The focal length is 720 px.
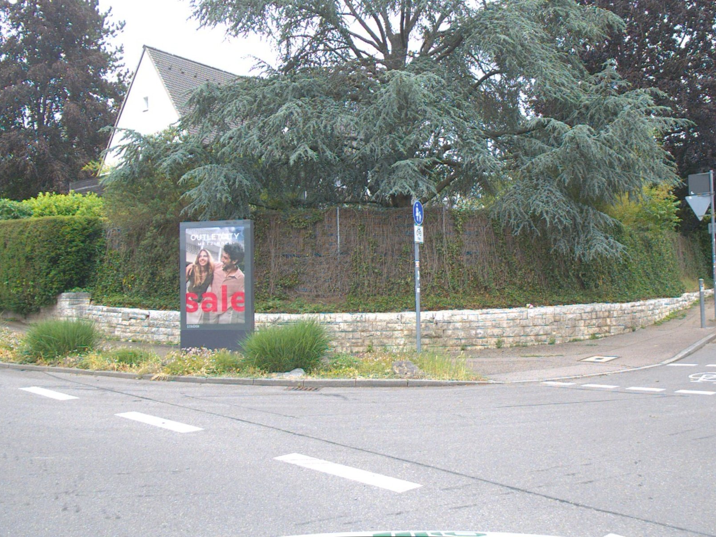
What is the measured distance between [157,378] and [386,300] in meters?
6.27

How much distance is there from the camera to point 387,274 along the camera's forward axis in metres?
17.1

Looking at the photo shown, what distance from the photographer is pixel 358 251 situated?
672 inches

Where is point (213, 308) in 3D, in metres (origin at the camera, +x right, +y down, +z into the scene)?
(-2.66, 0.69, 13.50)

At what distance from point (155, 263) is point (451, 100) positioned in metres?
8.39

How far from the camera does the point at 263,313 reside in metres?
16.4

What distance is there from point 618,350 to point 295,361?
7221 mm

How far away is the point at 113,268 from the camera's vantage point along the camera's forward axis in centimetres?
1921

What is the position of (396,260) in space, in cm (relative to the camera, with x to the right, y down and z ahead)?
(92, -18, 1713)

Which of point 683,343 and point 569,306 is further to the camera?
point 569,306

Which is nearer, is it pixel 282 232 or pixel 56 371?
pixel 56 371

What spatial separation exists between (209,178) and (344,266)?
12.2ft

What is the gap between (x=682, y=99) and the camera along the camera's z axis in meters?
28.0

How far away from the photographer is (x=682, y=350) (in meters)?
14.4

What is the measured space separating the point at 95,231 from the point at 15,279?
298cm

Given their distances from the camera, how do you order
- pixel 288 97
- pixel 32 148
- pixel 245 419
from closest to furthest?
pixel 245 419, pixel 288 97, pixel 32 148

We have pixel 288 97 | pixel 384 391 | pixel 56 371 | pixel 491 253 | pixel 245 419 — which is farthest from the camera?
pixel 491 253

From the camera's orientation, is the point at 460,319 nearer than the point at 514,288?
Yes

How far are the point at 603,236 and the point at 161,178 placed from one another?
34.2 ft

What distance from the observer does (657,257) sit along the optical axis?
25.1m

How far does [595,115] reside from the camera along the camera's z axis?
18340 millimetres

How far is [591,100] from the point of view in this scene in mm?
17848

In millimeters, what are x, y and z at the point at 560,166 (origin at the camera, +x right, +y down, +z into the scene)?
(4610, -2202, 16203)
